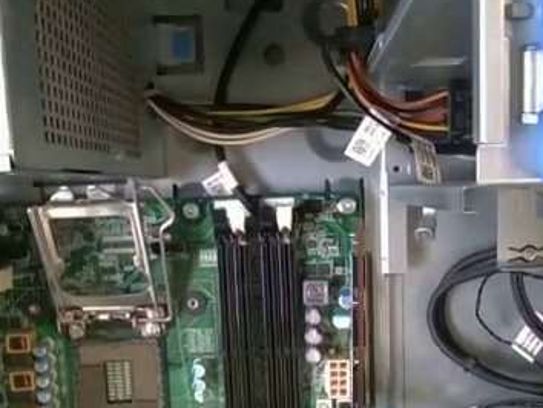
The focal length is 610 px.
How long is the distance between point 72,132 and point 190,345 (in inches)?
5.44

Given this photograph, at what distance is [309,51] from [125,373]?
176mm

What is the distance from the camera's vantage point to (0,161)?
0.470 feet

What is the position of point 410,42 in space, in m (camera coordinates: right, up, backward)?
(0.043, 0.050, -0.191)

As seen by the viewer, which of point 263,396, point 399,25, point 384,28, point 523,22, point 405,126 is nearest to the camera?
point 523,22

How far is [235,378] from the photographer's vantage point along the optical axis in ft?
0.922

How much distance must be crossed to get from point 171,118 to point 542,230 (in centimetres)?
16.4

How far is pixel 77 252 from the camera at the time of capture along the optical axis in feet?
0.948

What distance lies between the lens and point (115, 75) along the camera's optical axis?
0.229 meters

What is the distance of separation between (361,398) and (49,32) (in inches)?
7.98

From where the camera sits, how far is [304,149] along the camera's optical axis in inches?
11.50

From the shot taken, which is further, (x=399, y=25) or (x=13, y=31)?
(x=399, y=25)

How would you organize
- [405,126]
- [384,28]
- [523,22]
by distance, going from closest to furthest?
1. [523,22]
2. [384,28]
3. [405,126]

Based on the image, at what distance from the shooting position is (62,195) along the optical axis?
260mm

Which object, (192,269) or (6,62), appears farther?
(192,269)

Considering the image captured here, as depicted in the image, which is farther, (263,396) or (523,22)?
(263,396)

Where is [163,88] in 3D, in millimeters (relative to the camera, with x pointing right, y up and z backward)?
(-50, 53, -294)

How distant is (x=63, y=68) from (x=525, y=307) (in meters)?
0.208

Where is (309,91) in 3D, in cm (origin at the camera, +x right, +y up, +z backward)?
(1.8, 5.2, -29.0)

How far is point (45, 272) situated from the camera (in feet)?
0.953

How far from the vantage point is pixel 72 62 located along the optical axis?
0.614ft

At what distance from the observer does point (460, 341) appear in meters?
0.296

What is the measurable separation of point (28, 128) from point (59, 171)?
0.071ft
